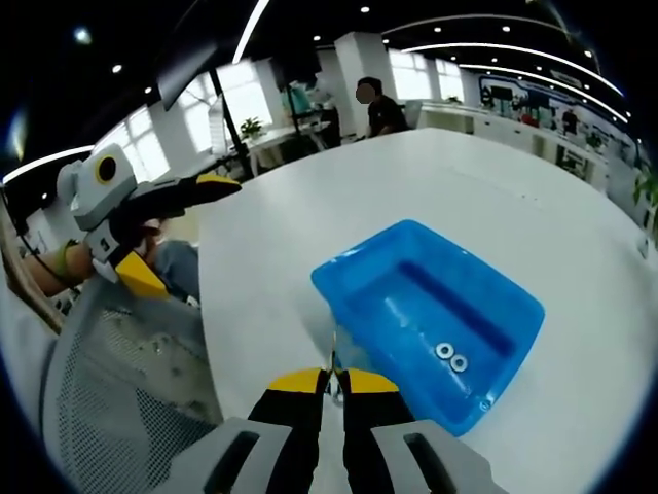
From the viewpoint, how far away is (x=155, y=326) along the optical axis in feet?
0.615

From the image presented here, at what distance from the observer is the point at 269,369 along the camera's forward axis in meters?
0.179

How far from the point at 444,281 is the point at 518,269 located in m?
0.115

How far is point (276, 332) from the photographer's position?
0.209 meters

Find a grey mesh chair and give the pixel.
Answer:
[123,381]

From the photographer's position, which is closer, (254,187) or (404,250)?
(404,250)

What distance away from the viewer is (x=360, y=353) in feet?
0.580

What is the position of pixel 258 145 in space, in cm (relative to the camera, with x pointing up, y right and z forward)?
(108.3, -67.1, 169.4)

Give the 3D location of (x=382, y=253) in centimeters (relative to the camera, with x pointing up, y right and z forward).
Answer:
(1.1, 5.1, 21.6)

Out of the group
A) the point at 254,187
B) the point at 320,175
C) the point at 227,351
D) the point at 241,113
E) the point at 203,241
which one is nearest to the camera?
the point at 227,351

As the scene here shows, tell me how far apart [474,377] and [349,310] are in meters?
0.120

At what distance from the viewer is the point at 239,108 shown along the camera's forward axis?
2844 mm

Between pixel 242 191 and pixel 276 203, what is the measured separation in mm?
222

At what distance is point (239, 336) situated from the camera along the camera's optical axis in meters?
0.214

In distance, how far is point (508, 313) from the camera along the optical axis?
135 mm

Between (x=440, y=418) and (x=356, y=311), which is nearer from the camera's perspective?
(x=440, y=418)

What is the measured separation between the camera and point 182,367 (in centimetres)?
18.6

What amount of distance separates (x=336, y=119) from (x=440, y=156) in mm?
2150
